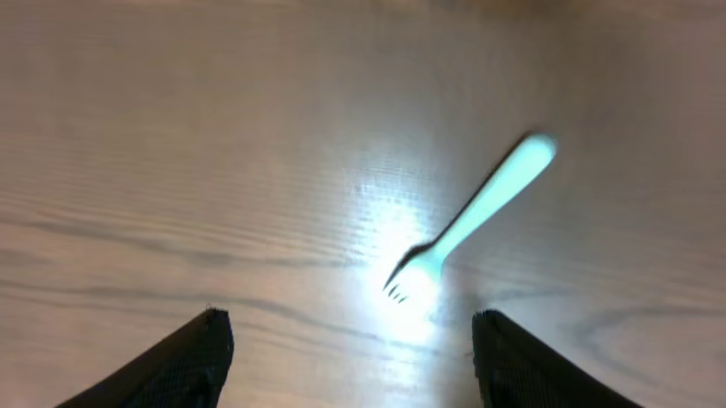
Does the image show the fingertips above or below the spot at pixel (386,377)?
Above
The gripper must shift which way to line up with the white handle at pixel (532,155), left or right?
Right
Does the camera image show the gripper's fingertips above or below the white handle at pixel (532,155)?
Below
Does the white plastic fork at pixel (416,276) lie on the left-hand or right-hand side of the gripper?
Right
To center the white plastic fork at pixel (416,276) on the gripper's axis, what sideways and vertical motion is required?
Right 0.051 m and down 0.104 m
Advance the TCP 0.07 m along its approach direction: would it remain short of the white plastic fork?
Yes
